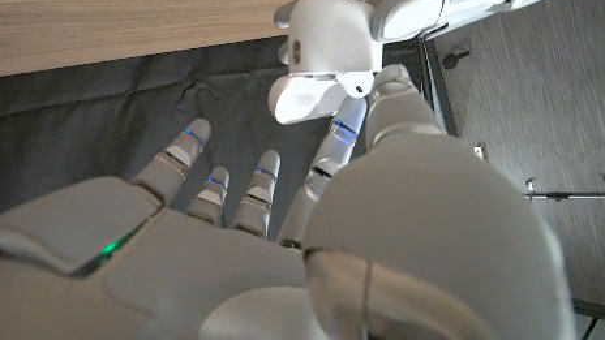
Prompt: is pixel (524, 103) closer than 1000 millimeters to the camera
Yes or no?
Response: no

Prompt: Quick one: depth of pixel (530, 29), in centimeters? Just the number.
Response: 156.4

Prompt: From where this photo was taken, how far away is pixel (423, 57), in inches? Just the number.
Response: 41.0

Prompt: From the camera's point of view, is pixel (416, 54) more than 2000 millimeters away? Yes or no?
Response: no

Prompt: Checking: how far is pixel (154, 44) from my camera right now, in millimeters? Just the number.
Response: 444

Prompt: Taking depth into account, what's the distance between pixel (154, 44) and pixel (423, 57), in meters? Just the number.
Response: 0.893

